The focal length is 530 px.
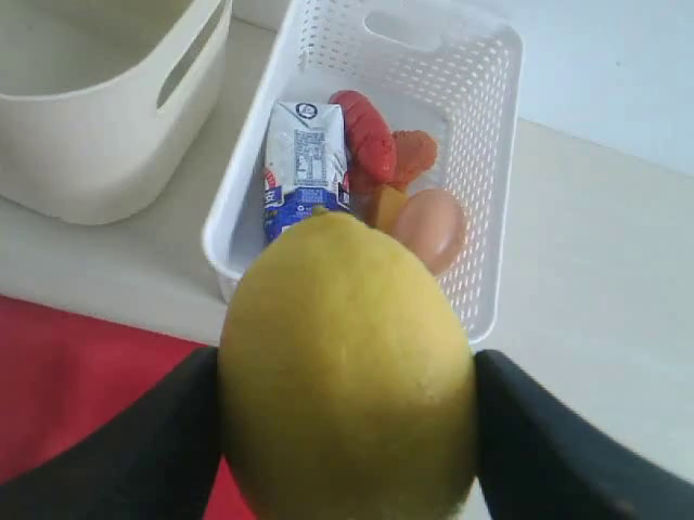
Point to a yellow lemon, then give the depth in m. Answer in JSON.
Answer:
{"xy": [347, 368], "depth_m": 0.092}

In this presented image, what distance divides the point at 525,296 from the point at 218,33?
259 mm

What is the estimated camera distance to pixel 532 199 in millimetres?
408

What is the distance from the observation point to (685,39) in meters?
0.34

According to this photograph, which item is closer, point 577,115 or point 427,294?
point 427,294

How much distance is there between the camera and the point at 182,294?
31.9cm

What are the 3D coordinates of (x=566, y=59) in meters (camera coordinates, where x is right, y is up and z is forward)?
(0.153, 0.124, 0.373)

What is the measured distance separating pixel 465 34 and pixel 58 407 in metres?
0.33

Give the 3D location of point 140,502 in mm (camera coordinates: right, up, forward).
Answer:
(-28, -36, 73)

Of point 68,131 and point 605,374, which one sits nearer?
point 68,131

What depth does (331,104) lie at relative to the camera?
336 millimetres

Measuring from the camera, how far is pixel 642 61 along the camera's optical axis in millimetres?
360

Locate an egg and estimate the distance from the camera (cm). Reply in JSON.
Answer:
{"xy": [428, 228], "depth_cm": 29.2}

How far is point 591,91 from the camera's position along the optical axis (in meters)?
0.39

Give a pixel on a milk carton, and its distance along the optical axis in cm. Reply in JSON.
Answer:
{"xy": [306, 161], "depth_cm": 31.2}

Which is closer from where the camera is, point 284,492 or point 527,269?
point 284,492

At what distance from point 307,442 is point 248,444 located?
0.043ft

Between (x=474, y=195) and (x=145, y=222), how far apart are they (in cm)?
20.2

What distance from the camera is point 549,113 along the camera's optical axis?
423mm

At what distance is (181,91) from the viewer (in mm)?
268
